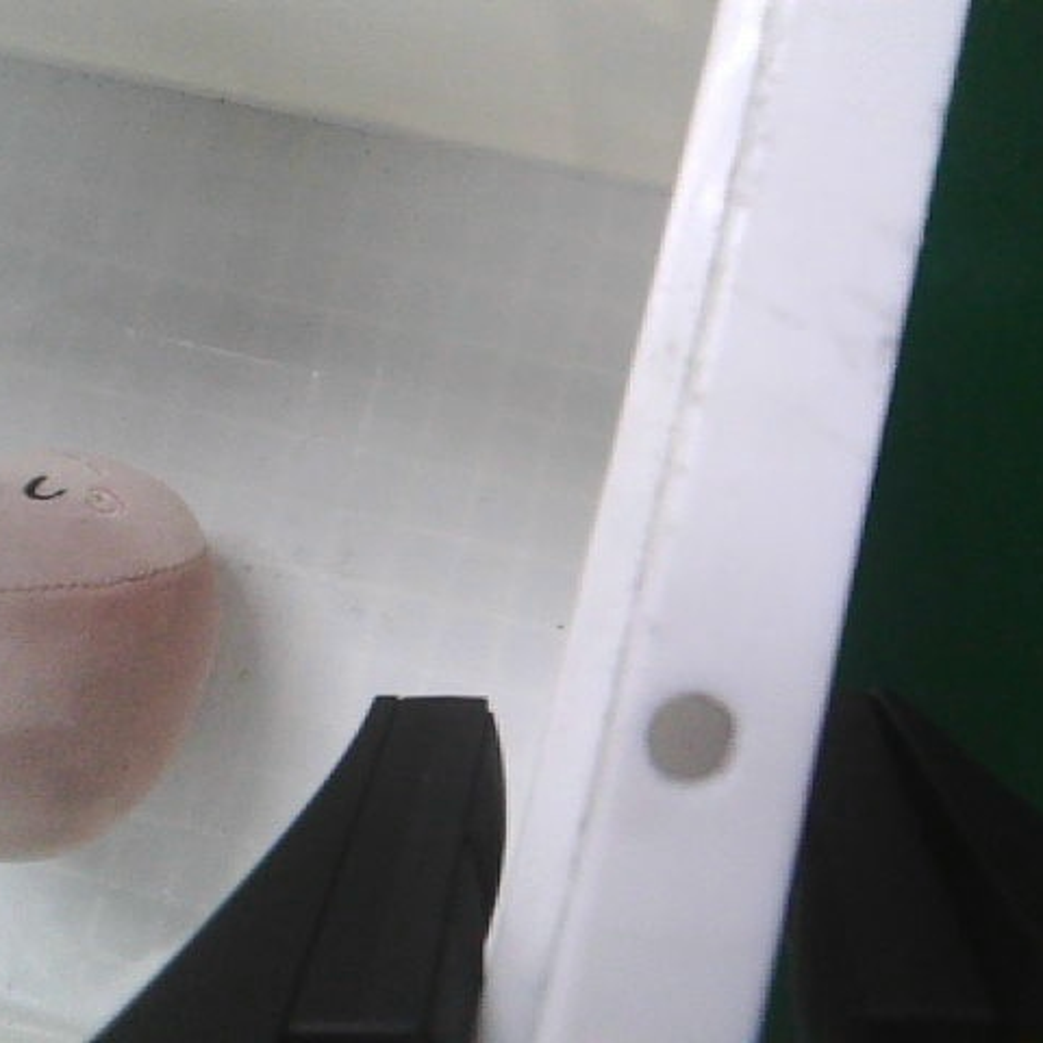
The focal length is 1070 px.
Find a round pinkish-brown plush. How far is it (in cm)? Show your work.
Pixel: (79, 585)
Endpoints: (80, 457), (80, 842)
Apparent span = 842 - 457 = 385 px
Real span ≈ 9.3 cm
Depth = focal length · real span / apparent span = 1070 · 9.3 / 385 = 25.8 cm
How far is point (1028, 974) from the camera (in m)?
0.071
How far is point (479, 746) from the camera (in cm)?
10.3
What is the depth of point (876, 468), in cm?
34.2
